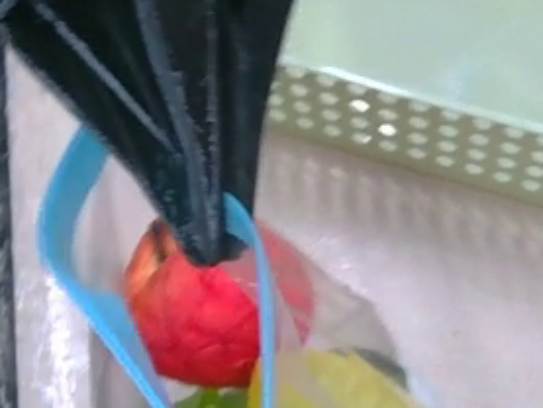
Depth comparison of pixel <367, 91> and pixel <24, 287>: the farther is pixel <24, 287>.
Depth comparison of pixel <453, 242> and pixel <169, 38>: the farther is pixel <453, 242>.
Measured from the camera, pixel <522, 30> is 18.7 in away.
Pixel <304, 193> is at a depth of 17.6 in.
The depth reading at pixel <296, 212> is 17.4 in.
